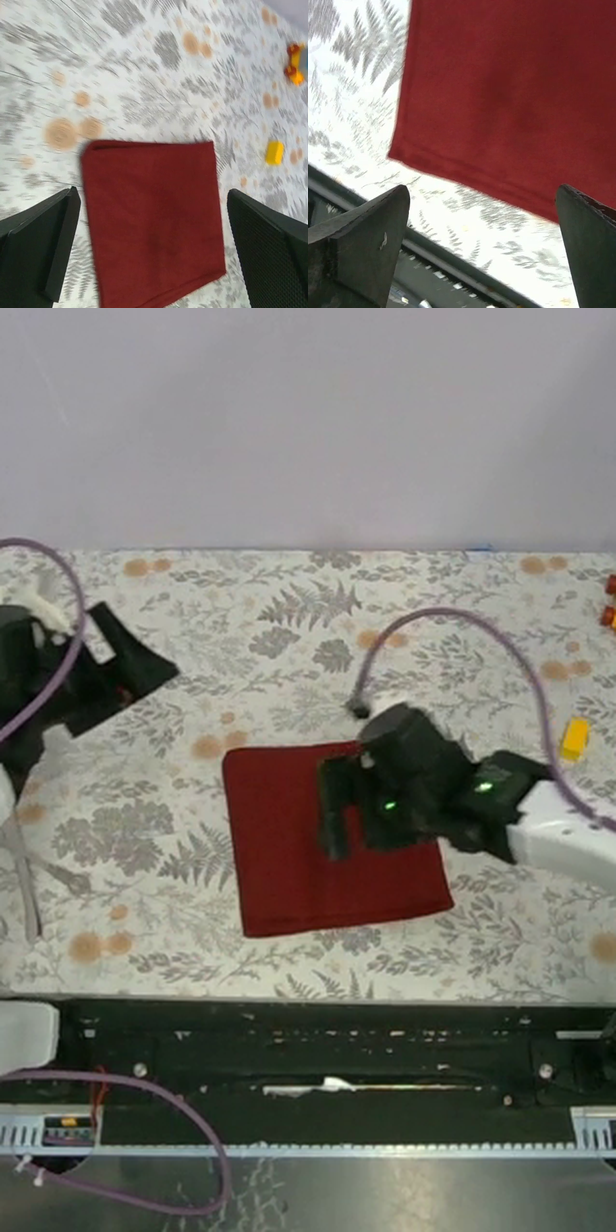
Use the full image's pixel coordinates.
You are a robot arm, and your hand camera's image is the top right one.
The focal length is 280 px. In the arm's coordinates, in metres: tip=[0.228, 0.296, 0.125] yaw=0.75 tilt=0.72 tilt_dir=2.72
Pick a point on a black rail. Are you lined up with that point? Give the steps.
Black rail: at (330, 185)
Going straight down, the gripper lands at: (525, 149)
Gap right in the image: about -0.247 m
Gap up in the image: about -0.063 m
Image right, in the arm's axes = (cos(yaw), sin(yaw)) = (cos(0.75), sin(0.75)) = (0.732, 0.682)
Image up, in the arm's axes = (-sin(yaw), cos(yaw)) = (-0.682, 0.732)
Move = gap right * image right + gap up * image up = -0.247 * (0.732, 0.682) + (-0.063) * (-0.682, 0.732) = (-0.138, -0.215) m
Goal = tip + move = (0.228, 0.296) + (-0.138, -0.215) = (0.090, 0.081) m
Distance to move = sqrt((-0.138)^2 + (-0.215)^2) = 0.255 m
Lined up (within 0.02 m)? 0.255 >= 0.02, so no
